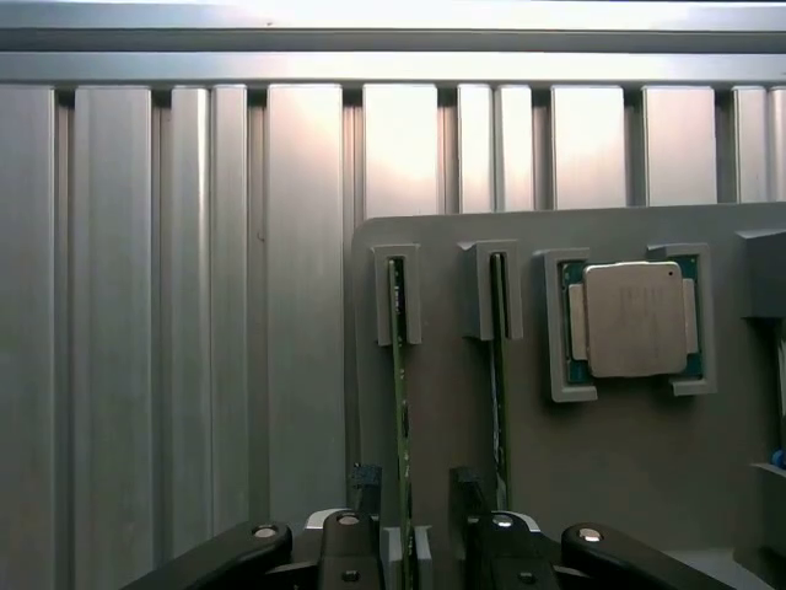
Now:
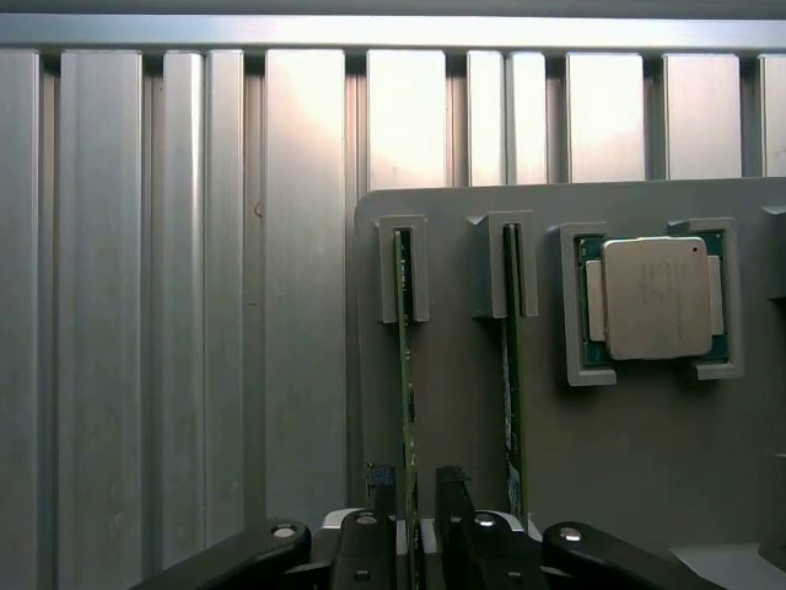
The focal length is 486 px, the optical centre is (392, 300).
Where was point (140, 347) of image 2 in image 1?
[151, 365]
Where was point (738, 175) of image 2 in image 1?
[714, 199]
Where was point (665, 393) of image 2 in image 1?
[644, 407]
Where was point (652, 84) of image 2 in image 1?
[633, 112]
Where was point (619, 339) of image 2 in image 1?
[600, 358]
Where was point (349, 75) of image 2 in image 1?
[346, 107]
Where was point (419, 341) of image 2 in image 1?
[412, 358]
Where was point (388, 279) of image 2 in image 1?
[383, 304]
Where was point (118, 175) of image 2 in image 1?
[129, 203]
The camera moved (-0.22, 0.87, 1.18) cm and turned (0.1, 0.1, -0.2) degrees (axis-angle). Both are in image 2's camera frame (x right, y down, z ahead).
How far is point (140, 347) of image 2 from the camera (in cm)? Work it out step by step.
In image 1: (151, 365)
Lens distortion: small
Corrected for the turn = (151, 365) rotated by (-0.1, -0.1, 0.2) degrees = (150, 365)
Shift in y = 365 - 347 = 18 px
Pixels from centre = 365 - 300 = 65 px
Depth = (focal length * move down - pixels from centre * move ahead) / shift = (486 * 0.87 - 65 * 1.18) / 18 = (422.82 - 76.7) / 18 = 346.12 / 18 = 19.2 cm
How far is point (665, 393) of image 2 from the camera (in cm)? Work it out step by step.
In image 1: (644, 407)
Lens distortion: small
Corrected for the turn = (644, 407) rotated by (-0.1, -0.1, 0.2) degrees = (643, 409)
Shift in x = 643 - 665 = -22 px
Pixels from centre = 643 - 392 = 251 px
Depth = (focal length * move right - pixels from centre * move ahead) / shift = (486 * (-0.22) - 251 * 1.18) / (-22) = (-106.92 - 296.18) / (-22) = -403.1 / (-22) = 18.3 cm
